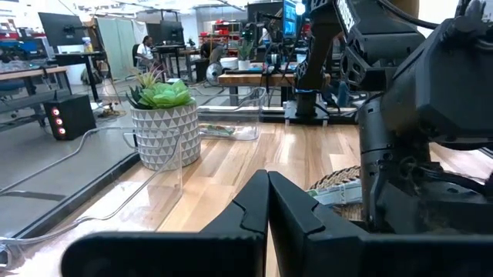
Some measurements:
Distance (the potted plant at pixel (163, 104), the monitor at pixel (62, 25)):
14.8 ft.
lens-to-monitor at pixel (62, 25) distance:
12.2 ft.
breadth of the monitor at pixel (62, 25):
2.0 ft.
camera-to-potted plant at pixel (163, 104) distance:
1.5 ft.
